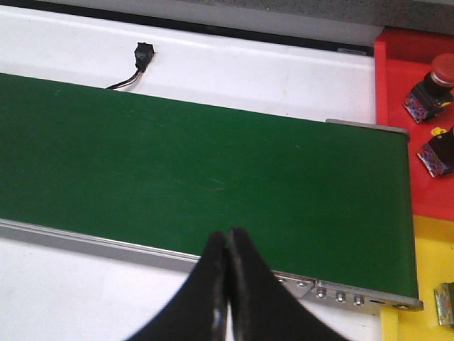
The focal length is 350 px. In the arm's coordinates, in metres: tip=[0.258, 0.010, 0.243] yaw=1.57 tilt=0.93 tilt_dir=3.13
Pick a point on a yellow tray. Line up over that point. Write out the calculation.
Yellow tray: pixel (434, 234)
Where the gripper would land: (232, 328)
Gap right in the picture: about 0.198 m
Gap up in the picture: about 0.087 m
Picture right, in the arm's axes = (cos(yaw), sin(yaw)) = (cos(1.57), sin(1.57)) = (0.001, 1.000)
Picture up, in the arm's axes = (-sin(yaw), cos(yaw)) = (-1.000, 0.001)
Move = gap right * picture right + gap up * picture up = 0.198 * (0.001, 1.000) + 0.087 * (-1.000, 0.001) = (-0.087, 0.198) m
New position = tip + move = (0.258, 0.010) + (-0.087, 0.198) = (0.171, 0.208) m
Distance to move = sqrt((-0.087)^2 + 0.198^2) = 0.216 m
Lined up before the move (within 0.02 m)? 0.216 >= 0.02, so no
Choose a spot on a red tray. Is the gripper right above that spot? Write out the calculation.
Red tray: pixel (406, 52)
Where the gripper would land: (232, 328)
Gap right in the picture: about 0.232 m
Gap up in the picture: about 0.323 m
Picture right, in the arm's axes = (cos(yaw), sin(yaw)) = (cos(1.57), sin(1.57)) = (0.001, 1.000)
Picture up, in the arm's axes = (-sin(yaw), cos(yaw)) = (-1.000, 0.001)
Move = gap right * picture right + gap up * picture up = 0.232 * (0.001, 1.000) + 0.323 * (-1.000, 0.001) = (-0.323, 0.232) m
New position = tip + move = (0.258, 0.010) + (-0.323, 0.232) = (-0.065, 0.242) m
Distance to move = sqrt((-0.323)^2 + 0.232^2) = 0.398 m
Lined up (within 0.02 m)? 0.398 >= 0.02, so no
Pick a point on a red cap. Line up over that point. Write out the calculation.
Red cap: pixel (443, 62)
Where the gripper would land: (232, 328)
Gap right in the picture: about 0.223 m
Gap up in the picture: about 0.242 m
Picture right, in the arm's axes = (cos(yaw), sin(yaw)) = (cos(1.57), sin(1.57)) = (0.001, 1.000)
Picture up, in the arm's axes = (-sin(yaw), cos(yaw)) = (-1.000, 0.001)
Move = gap right * picture right + gap up * picture up = 0.223 * (0.001, 1.000) + 0.242 * (-1.000, 0.001) = (-0.242, 0.223) m
New position = tip + move = (0.258, 0.010) + (-0.242, 0.223) = (0.016, 0.233) m
Distance to move = sqrt((-0.242)^2 + 0.223^2) = 0.329 m
Lined up before the move (within 0.02 m)? 0.329 >= 0.02, so no
